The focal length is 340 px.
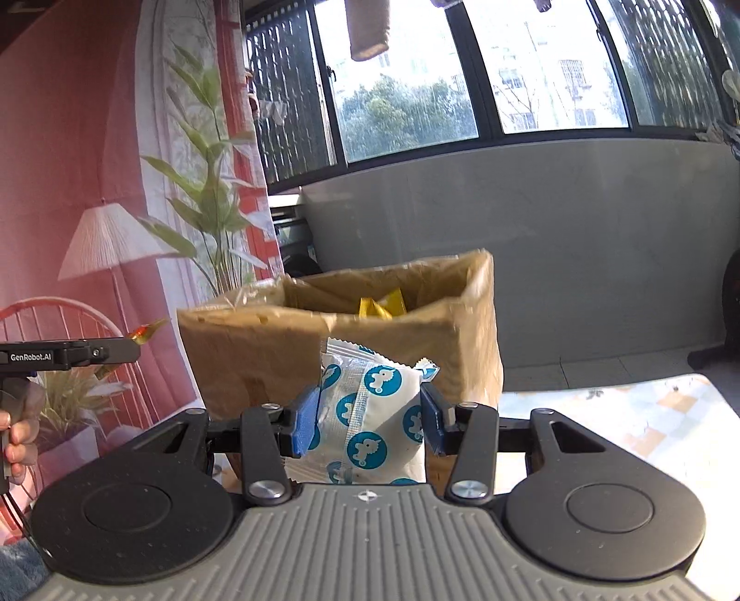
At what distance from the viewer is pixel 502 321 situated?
146.1 cm

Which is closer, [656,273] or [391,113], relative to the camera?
[656,273]

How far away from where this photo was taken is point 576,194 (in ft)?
3.90

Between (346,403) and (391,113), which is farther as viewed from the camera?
(391,113)

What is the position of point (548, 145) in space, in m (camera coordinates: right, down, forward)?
(0.743, -0.661, 1.168)

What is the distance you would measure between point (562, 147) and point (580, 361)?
3.158 ft

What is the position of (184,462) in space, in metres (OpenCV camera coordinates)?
(-0.039, 0.033, 0.060)

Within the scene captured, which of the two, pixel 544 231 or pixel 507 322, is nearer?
pixel 544 231

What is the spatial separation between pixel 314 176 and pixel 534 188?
3.446 feet

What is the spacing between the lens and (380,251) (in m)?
1.54

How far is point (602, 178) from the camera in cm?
112.3

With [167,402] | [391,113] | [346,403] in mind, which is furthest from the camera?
[391,113]

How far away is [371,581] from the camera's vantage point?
1.46 inches

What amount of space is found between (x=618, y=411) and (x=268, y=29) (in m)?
2.36

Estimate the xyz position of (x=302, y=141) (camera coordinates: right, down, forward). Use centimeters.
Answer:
(-35.0, -89.3, 169.4)

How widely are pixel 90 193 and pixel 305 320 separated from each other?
56.6 centimetres

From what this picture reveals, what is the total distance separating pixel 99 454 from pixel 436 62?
1875 mm

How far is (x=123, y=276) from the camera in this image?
543 millimetres

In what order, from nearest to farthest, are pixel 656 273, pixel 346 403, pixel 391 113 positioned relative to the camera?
pixel 346 403 → pixel 656 273 → pixel 391 113

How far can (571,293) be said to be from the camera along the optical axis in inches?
51.91

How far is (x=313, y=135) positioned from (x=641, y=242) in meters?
1.69

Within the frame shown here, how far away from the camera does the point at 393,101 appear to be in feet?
4.77

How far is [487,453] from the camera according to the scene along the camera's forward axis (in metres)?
0.07
